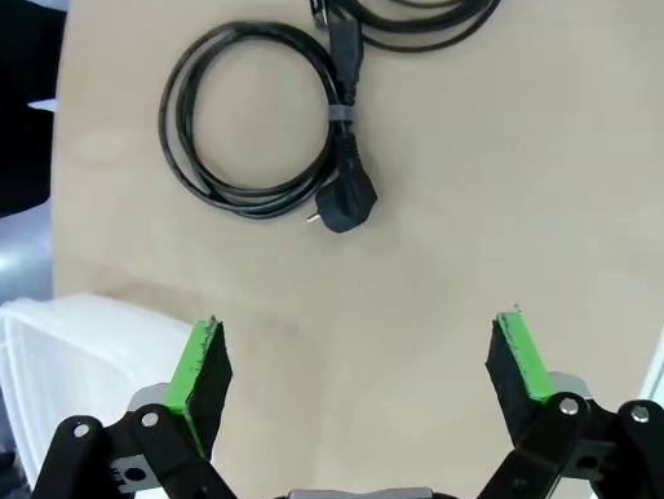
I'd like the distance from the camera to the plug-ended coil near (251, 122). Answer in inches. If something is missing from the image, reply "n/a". 14.3 inches
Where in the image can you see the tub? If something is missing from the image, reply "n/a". (38, 340)
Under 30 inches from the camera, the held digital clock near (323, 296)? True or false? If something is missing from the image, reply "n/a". n/a
